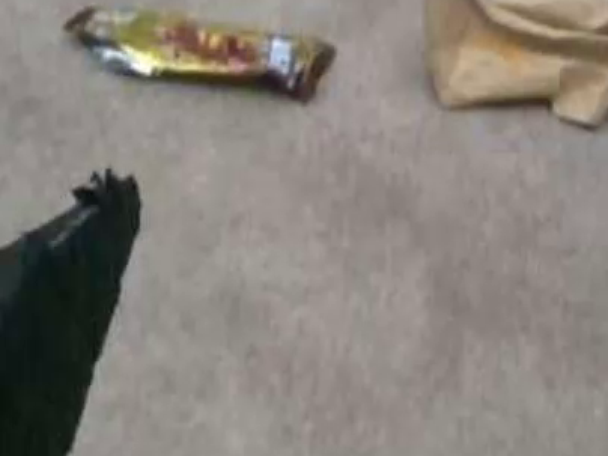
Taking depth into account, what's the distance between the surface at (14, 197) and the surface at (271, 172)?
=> 0.163m
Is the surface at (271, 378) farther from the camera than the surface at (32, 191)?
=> No
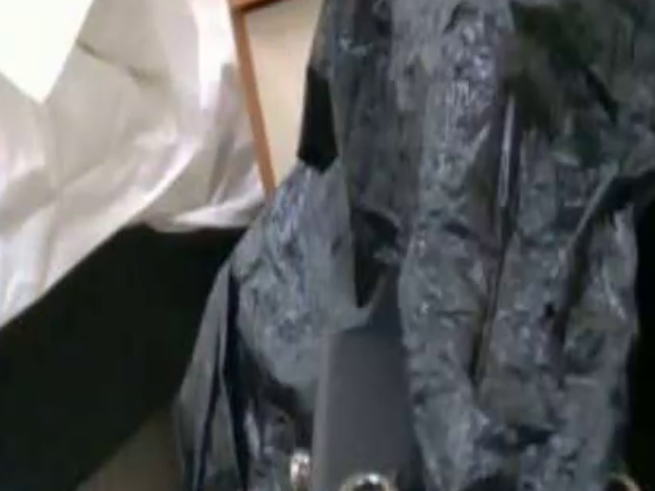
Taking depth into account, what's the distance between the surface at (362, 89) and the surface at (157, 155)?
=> 0.447m
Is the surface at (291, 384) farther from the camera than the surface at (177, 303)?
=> No
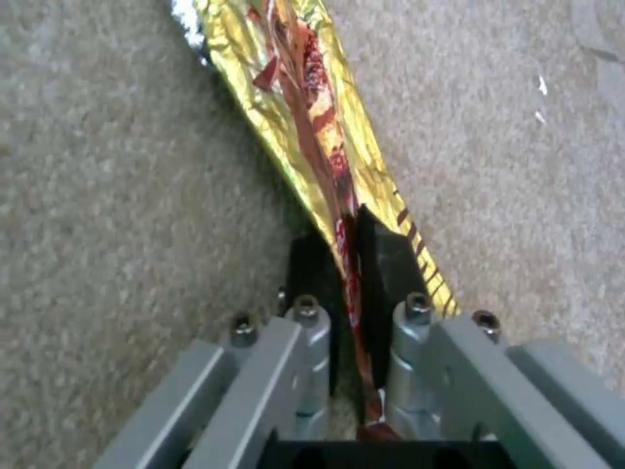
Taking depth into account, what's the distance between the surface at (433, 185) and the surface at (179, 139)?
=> 0.109m
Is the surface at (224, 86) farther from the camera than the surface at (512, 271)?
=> No
